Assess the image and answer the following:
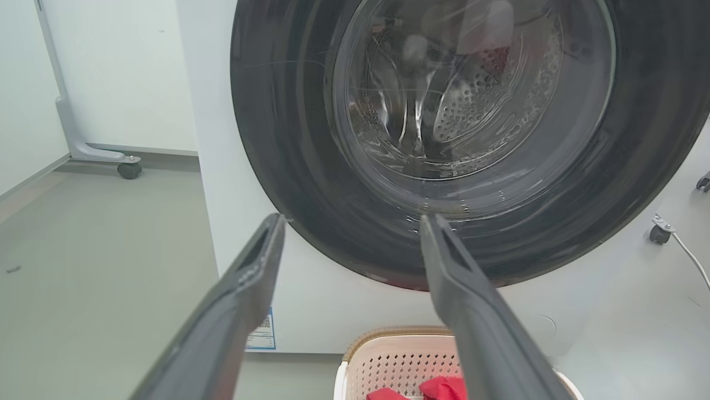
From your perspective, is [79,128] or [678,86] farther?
[79,128]

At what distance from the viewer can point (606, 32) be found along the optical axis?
34.2cm

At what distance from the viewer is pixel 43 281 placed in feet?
2.275

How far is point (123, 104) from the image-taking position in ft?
3.732

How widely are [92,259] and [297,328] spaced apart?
0.574 meters

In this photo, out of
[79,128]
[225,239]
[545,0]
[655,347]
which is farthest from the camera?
[79,128]

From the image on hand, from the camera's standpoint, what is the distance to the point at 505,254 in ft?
1.452

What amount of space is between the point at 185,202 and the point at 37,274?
1.316ft

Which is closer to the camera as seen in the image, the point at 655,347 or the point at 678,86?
the point at 678,86

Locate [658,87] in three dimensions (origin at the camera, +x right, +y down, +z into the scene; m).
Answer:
(0.315, -0.117, 0.349)

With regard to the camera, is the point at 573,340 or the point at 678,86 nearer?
the point at 678,86

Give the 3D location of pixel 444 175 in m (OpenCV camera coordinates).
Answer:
(0.118, -0.032, 0.453)

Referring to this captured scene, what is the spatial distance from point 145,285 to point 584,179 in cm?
82.9

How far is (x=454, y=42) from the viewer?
0.381 metres

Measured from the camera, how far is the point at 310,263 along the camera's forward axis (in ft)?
1.576

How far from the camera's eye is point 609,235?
42.9 cm

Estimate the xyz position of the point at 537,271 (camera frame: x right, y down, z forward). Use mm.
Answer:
(244, 96, 452)

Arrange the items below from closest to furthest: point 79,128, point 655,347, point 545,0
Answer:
point 545,0 → point 655,347 → point 79,128

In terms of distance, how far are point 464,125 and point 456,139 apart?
0.020 meters

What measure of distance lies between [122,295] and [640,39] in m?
0.929

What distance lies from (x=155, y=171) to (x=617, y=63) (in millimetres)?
1271

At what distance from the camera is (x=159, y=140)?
3.879 feet

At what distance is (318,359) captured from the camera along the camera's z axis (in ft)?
2.040
